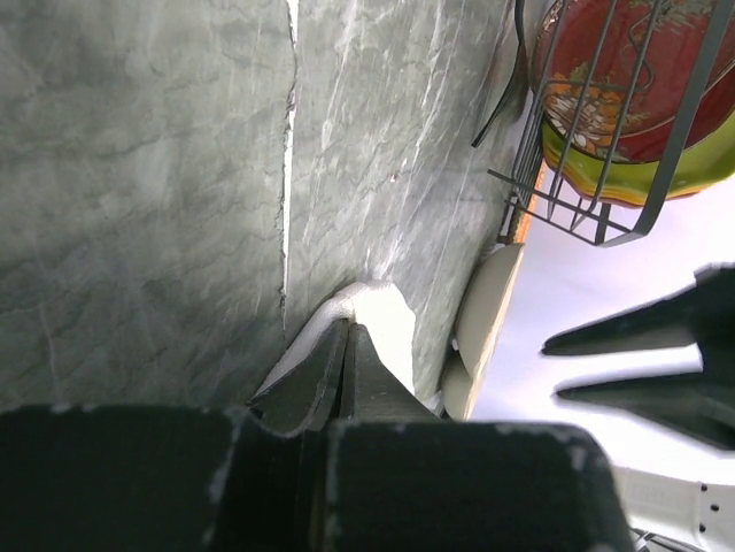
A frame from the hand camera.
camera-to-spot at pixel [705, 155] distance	358 mm.
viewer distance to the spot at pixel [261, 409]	77 mm.
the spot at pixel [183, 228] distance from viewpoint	81 mm.
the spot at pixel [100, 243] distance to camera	67 mm.
